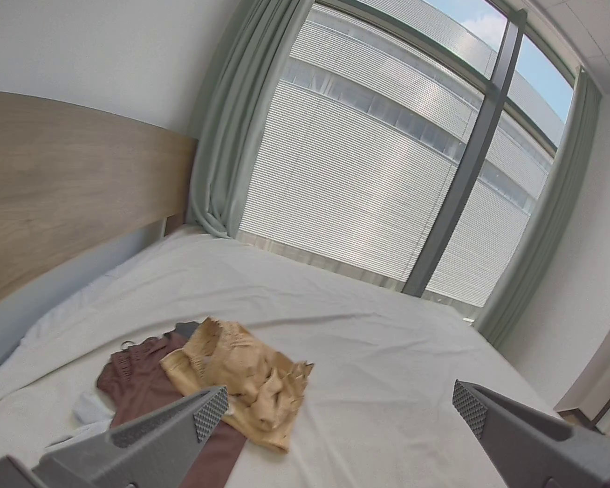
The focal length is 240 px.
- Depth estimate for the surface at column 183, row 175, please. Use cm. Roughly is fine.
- Somewhere near 118 cm.
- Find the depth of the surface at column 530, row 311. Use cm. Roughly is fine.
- Somewhere near 149 cm.
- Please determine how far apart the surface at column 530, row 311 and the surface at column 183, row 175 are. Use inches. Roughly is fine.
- roughly 108 in
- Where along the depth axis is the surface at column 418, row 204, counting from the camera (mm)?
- Depth: 1544 mm.
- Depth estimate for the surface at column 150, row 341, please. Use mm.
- Looks like 471 mm.
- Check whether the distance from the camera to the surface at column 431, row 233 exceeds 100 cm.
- yes
